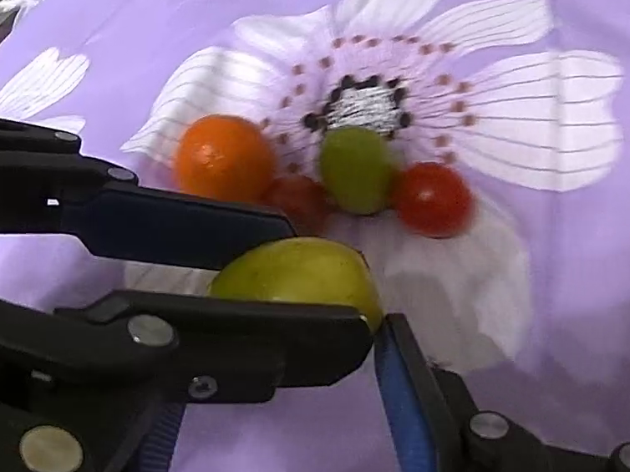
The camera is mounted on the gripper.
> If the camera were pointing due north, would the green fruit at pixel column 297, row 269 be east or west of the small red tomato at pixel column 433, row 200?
west
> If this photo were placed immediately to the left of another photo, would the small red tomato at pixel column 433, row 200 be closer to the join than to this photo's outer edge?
yes
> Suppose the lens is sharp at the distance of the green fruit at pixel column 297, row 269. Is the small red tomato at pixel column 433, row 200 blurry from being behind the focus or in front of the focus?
behind the focus
